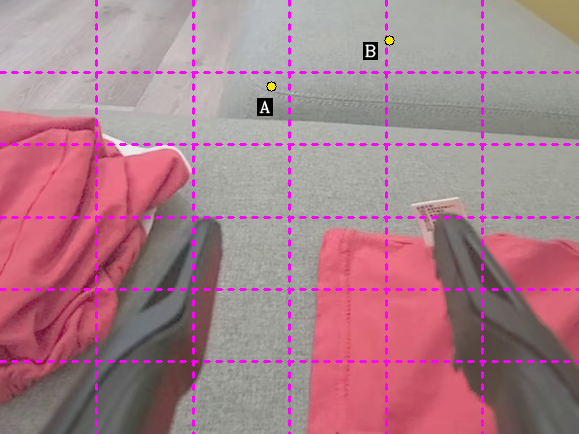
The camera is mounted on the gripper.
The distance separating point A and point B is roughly 7.5 in.
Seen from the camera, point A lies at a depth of 25.0 in.
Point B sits 27.8 in from the camera.
